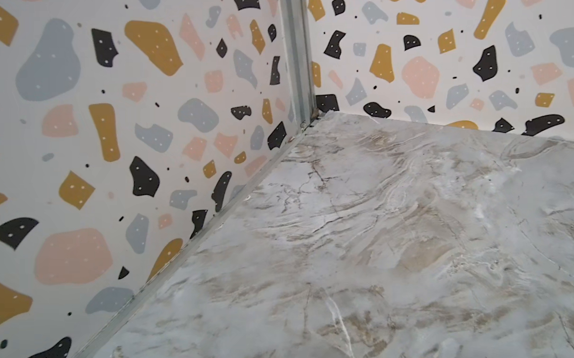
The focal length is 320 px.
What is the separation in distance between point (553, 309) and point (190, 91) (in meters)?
0.414

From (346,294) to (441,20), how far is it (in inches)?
15.05

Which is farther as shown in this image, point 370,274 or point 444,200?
point 444,200

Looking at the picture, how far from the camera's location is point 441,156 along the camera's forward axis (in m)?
0.402

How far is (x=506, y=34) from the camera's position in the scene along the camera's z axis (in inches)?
15.92

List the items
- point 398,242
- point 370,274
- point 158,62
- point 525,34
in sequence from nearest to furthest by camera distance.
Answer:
point 370,274, point 398,242, point 158,62, point 525,34

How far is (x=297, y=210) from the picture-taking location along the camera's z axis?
36.2 cm

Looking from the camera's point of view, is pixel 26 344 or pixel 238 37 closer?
pixel 26 344

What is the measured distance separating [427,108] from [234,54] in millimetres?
302

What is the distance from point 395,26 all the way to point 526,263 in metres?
0.357

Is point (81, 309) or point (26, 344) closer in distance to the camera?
point (26, 344)

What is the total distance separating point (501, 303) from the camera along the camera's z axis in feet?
0.744

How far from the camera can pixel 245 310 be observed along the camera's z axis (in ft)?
0.882

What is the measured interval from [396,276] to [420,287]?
0.074ft

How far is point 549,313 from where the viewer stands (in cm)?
21.3

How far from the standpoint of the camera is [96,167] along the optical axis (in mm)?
324

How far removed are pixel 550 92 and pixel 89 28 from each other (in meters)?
0.536

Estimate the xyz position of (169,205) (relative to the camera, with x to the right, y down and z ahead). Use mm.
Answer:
(-134, 32, 396)

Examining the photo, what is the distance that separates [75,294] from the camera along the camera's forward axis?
31.8 cm

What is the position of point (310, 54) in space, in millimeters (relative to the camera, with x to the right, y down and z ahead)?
(44, -195, 560)

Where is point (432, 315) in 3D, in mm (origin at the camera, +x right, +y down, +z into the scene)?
(115, 102, 231)

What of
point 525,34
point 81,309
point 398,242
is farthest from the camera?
point 525,34

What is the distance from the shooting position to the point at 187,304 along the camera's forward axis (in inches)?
11.23
